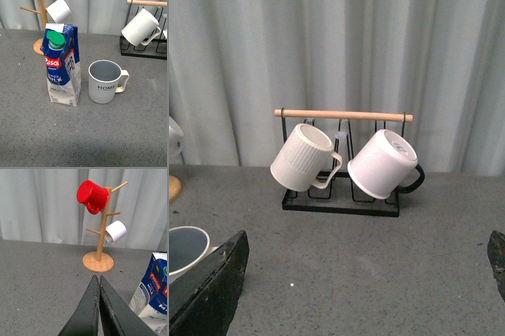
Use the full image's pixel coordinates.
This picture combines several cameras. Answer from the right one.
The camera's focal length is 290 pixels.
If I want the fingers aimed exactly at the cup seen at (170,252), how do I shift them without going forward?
22.9 cm to the left and 21.2 cm down should do it.
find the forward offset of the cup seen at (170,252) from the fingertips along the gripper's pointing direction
20.0 cm or so.
